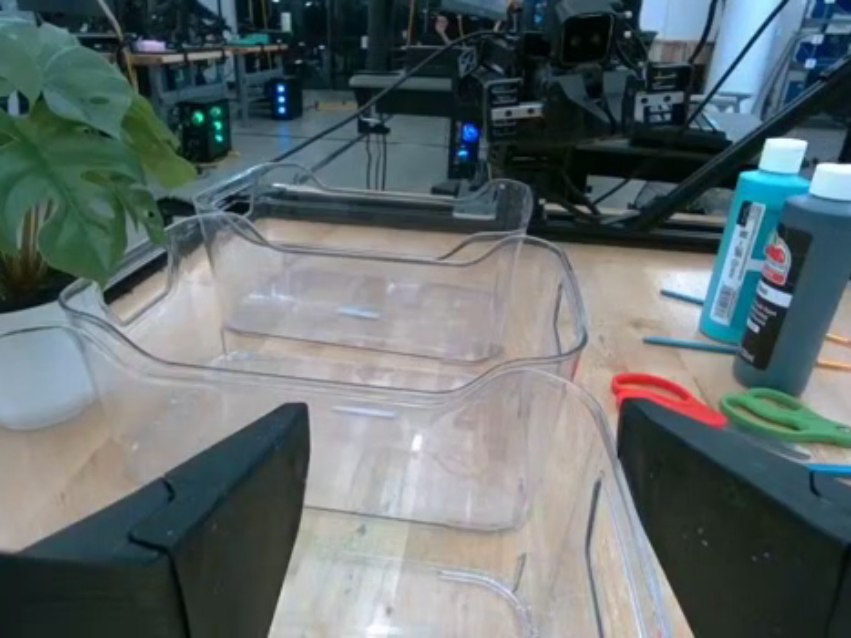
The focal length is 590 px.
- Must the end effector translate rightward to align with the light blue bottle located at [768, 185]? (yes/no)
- yes
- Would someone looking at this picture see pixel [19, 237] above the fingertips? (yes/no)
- yes
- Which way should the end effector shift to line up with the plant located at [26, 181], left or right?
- left
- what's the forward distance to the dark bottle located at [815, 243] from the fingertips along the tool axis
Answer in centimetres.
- 27.1cm
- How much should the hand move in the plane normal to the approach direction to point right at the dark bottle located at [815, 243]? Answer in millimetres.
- right by 250mm / down by 28mm
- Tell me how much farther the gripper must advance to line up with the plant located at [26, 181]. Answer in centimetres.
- 16.6cm
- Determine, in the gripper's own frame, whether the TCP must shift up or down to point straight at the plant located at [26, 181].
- up
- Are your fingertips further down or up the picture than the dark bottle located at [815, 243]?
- down
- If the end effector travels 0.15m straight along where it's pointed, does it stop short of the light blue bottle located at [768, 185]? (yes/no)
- yes
